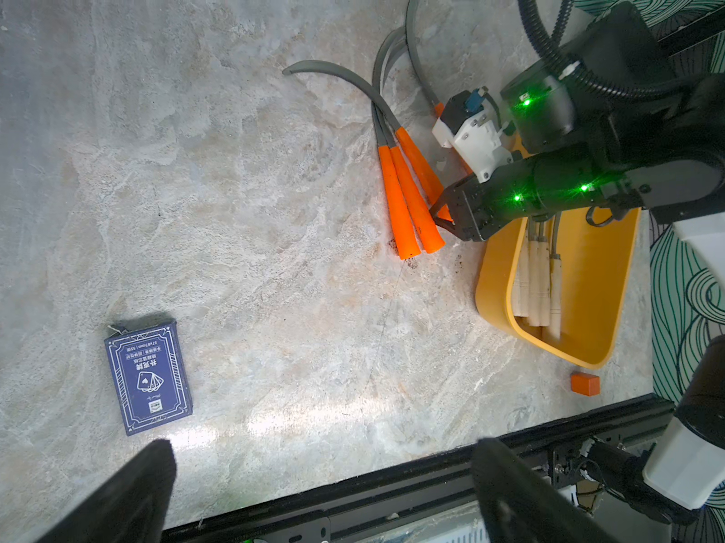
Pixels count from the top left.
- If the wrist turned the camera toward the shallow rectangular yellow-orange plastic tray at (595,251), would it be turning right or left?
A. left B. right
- B. right
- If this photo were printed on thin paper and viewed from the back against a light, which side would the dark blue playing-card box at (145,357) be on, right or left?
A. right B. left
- A. right
